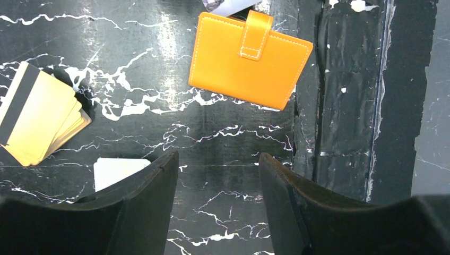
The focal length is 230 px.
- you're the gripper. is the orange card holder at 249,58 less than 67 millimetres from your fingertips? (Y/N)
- N
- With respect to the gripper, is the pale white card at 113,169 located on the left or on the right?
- left
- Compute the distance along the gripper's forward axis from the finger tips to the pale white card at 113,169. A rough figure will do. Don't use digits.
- forty-one millimetres
